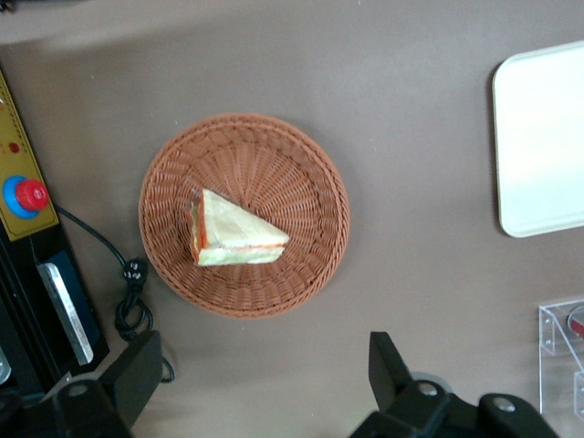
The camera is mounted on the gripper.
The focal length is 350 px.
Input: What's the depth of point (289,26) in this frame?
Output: about 48.1 centimeters
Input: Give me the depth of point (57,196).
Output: about 53.6 centimeters
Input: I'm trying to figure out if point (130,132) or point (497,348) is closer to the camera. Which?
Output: point (130,132)
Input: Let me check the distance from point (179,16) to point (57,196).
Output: about 32.0 centimeters
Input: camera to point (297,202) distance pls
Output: about 52.8 centimeters
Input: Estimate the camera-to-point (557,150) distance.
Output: about 52.1 centimeters
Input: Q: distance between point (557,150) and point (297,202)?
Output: about 39.1 centimeters
